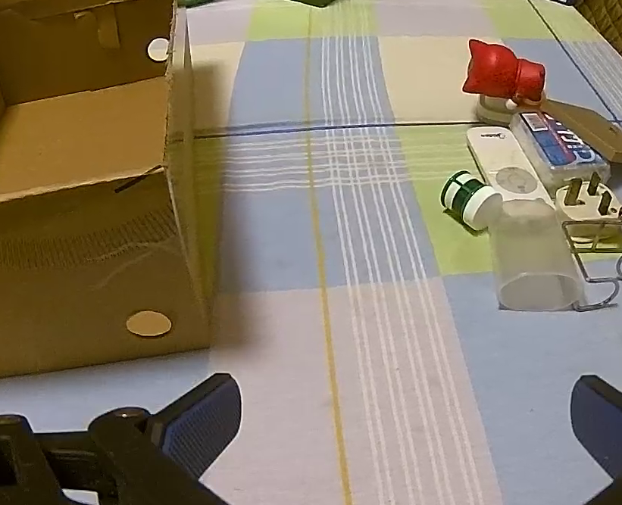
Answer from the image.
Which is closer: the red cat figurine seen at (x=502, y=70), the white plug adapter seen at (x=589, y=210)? The white plug adapter.
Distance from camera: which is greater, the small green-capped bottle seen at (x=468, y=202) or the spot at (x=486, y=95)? The spot at (x=486, y=95).
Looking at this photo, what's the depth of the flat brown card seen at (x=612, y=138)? Approximately 417 mm.
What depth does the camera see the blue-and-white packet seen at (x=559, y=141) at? Approximately 408 mm.
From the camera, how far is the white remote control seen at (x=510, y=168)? Approximately 411 mm.
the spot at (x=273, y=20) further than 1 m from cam No.
